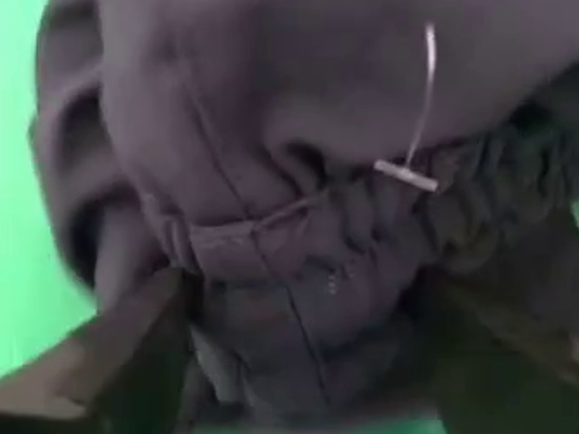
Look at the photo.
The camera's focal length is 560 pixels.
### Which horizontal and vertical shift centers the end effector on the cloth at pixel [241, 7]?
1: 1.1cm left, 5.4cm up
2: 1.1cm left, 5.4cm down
1: 1.1cm left, 5.4cm up

